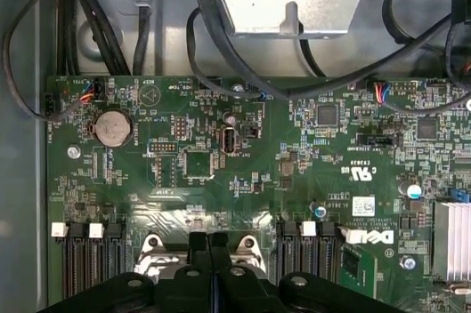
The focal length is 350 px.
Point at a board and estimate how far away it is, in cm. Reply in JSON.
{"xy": [324, 160], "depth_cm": 20.4}
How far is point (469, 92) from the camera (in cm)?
18.7
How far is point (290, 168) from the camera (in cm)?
20.2
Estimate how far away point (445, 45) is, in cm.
19.3
